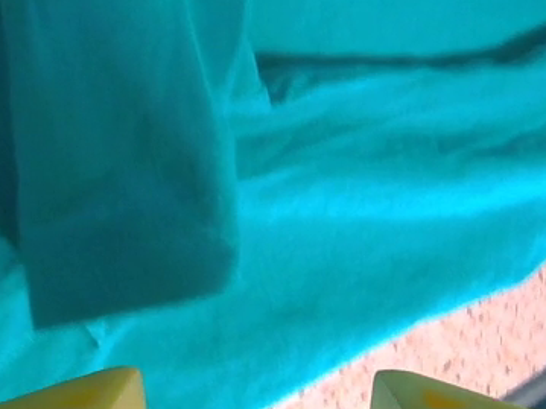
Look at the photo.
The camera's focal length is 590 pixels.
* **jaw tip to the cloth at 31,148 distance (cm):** 6
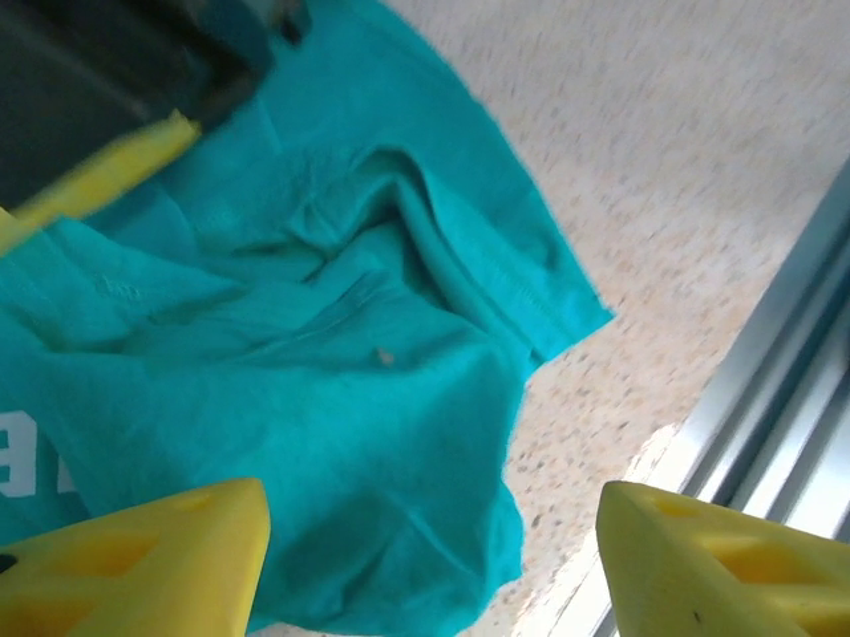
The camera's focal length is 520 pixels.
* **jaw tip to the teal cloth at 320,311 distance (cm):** 13
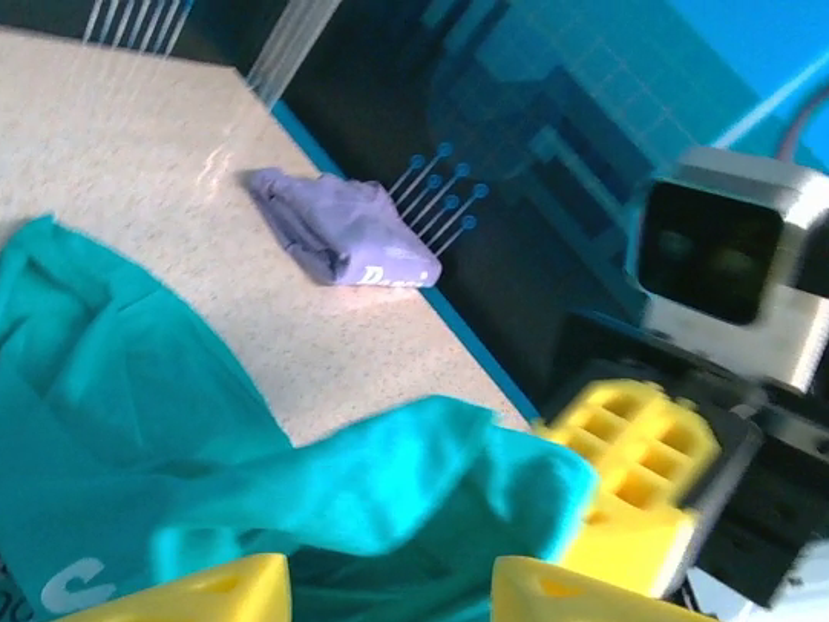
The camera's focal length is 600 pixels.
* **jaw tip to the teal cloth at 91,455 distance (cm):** 32
